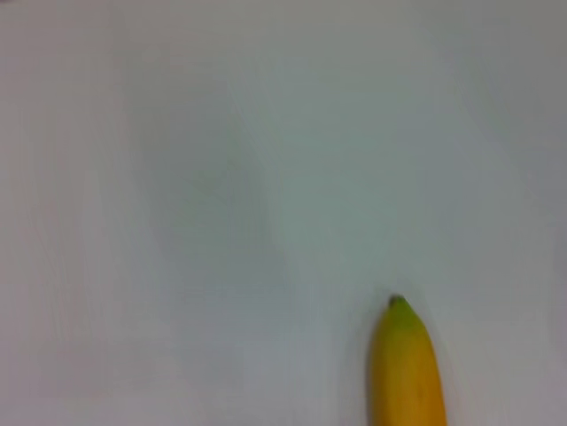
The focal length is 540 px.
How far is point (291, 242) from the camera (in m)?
0.36
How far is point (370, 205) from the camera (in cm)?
36.9
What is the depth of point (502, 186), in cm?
37.5
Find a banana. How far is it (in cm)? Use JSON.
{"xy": [404, 390], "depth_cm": 29.2}
